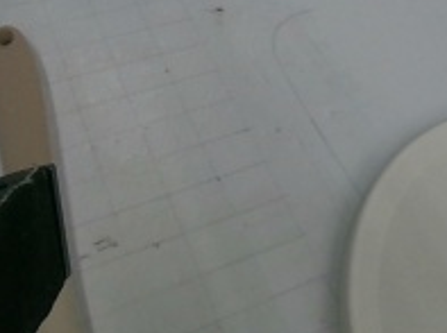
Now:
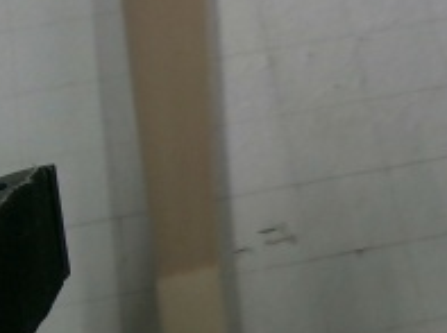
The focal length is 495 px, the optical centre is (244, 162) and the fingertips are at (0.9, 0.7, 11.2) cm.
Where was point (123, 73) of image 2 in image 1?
out of view
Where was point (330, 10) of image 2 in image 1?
[126, 114]
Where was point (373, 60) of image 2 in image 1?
[154, 137]
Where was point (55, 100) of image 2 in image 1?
out of view
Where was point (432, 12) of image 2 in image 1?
[185, 107]
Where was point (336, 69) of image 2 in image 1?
[133, 145]
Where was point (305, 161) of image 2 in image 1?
[118, 199]
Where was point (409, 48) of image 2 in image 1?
[175, 128]
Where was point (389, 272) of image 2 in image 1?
[176, 254]
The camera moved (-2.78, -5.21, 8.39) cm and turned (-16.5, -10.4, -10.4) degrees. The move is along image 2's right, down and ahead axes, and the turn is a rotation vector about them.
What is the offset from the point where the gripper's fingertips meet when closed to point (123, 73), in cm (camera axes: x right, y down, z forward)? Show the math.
Match in image 1: out of view, so can't triangulate
Estimated depth ~ 13.7 cm
Right of the camera = (x - centre x) * depth / focal length = (123 - 244) * 13.7 / 495 = -3.3 cm
Down from the camera = (y - centre y) * depth / focal length = (73 - 162) * 13.7 / 495 = -2.5 cm
Offset = (right, down, depth) - fingertips = (-3.3, -2.5, 13.7) - (0.9, 0.7, 11.2) = (-4.2, -3.2, 2.5) cm
Would closing now pinch that exact spot? no
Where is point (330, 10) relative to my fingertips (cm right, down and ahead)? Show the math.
Match in image 1: (126, 114)
Lens distortion: small
Without the rotation = (126, 114) rotated by (16.5, 10.4, 10.4) degrees = (237, -49)
Shift in x = 237 - 330 = -93 px
Pixels from centre = 237 - 244 = -7 px
Depth = (focal length * move right - pixels from centre * move ahead) / shift = (495 * (-2.78) - (-7) * 8.39) / (-93) = (-1376.1 - (-58.73)) / (-93) = -1317.37 / (-93) = 14.2 cm
Right of the camera = (x - centre x) * depth / focal length = (330 - 244) * 14.2 / 495 = 2.5 cm
Down from the camera = (y - centre y) * depth / focal length = (10 - 162) * 14.2 / 495 = -4.4 cm
Offset = (right, down, depth) - fingertips = (2.5, -4.4, 14.2) - (0.9, 0.7, 11.2) = (1.6, -5.1, 3.0) cm
Would closing now pinch that exact spot? no
